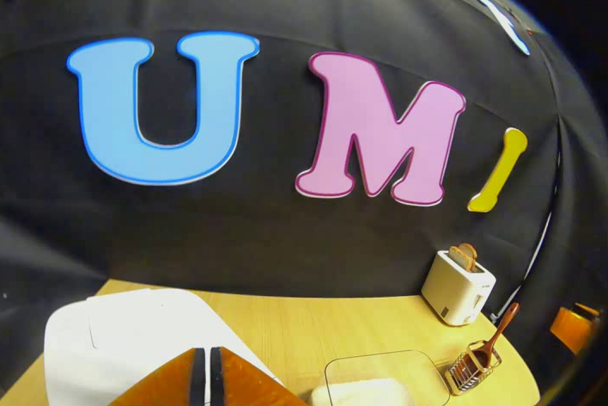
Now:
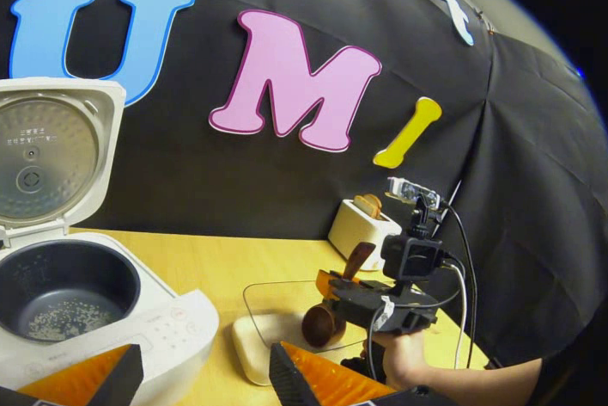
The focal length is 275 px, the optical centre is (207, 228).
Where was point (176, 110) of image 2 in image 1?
[259, 176]
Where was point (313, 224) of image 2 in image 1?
[405, 280]
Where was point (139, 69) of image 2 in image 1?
[217, 133]
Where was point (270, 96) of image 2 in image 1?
[357, 153]
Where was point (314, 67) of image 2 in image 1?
[399, 113]
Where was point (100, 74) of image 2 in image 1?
[178, 140]
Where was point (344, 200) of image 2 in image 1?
[439, 252]
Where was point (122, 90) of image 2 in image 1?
[203, 157]
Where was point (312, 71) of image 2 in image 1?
[397, 118]
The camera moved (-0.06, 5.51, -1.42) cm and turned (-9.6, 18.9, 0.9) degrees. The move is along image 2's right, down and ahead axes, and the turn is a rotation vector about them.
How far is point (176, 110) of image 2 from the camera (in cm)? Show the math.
Same point in image 1: (259, 176)
Lens distortion: too large to triangulate
Estimated depth ~ 47.2 cm
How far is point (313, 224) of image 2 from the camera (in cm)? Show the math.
Same point in image 1: (405, 280)
Lens distortion: too large to triangulate
Estimated depth ~ 78.4 cm
